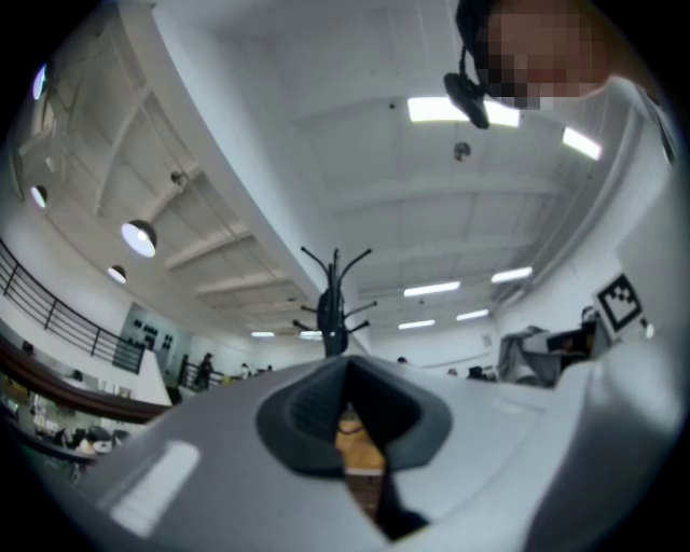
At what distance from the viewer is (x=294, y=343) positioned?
6.299 metres

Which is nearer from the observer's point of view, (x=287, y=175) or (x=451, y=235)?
(x=287, y=175)

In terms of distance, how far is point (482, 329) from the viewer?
5.259 meters

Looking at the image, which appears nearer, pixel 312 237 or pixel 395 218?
pixel 312 237

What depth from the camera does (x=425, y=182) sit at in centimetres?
227.5

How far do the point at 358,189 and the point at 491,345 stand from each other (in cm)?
729.9

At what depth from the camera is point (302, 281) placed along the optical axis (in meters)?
1.727

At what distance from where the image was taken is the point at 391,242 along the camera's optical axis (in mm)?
3381

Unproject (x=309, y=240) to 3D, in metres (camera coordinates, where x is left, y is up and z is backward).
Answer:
(0.420, 0.406, -1.823)

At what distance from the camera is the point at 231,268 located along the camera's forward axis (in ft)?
12.900

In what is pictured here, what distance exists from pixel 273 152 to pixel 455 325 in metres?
7.404

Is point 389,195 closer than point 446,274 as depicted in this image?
Yes

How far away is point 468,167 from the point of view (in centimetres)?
195.3

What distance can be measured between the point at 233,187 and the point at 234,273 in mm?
4113

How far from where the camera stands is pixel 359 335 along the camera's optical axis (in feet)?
13.515

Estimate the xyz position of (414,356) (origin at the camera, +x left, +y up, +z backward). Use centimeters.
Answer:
(-255.7, -301.9, -547.2)

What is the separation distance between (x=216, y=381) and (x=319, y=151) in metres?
6.204

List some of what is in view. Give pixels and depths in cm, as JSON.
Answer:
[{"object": "coat rack", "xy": [335, 303], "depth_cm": 59.5}]
